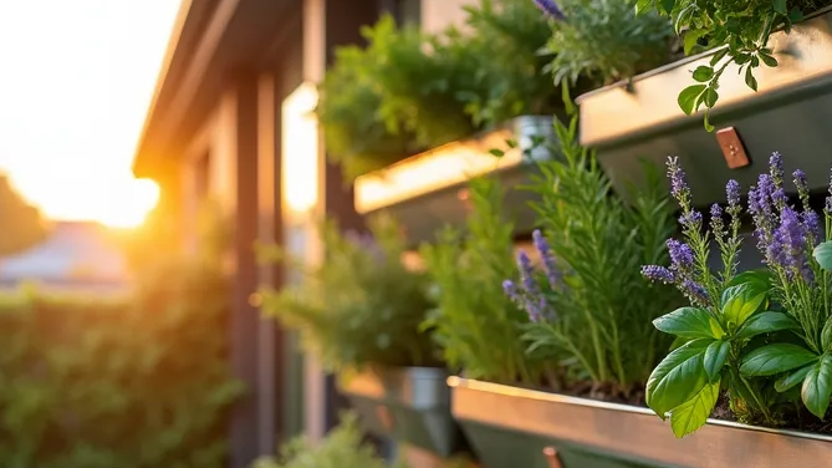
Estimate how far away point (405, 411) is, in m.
2.910
